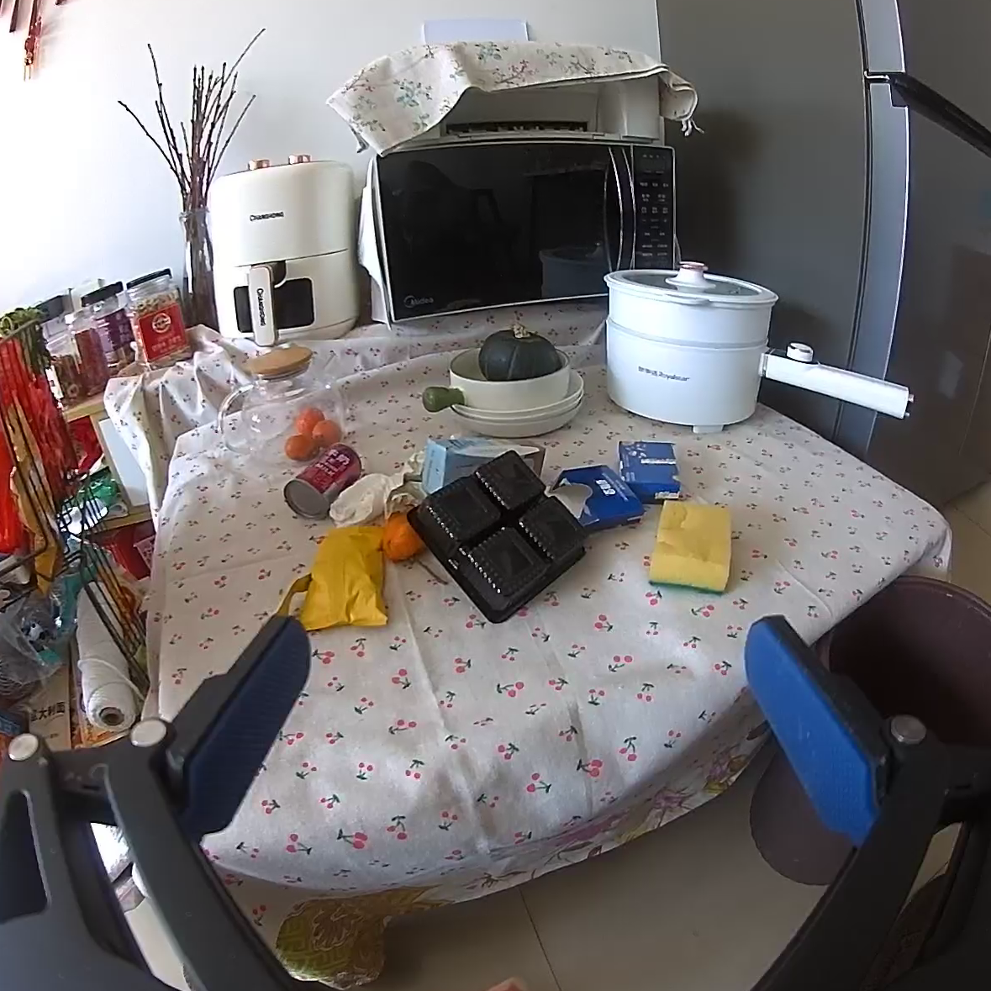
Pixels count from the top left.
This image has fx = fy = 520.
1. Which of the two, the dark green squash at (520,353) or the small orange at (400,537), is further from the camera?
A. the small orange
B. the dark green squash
B
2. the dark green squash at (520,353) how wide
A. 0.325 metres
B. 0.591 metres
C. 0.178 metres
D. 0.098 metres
D
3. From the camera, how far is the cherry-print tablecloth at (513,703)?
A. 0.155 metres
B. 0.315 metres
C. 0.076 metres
B
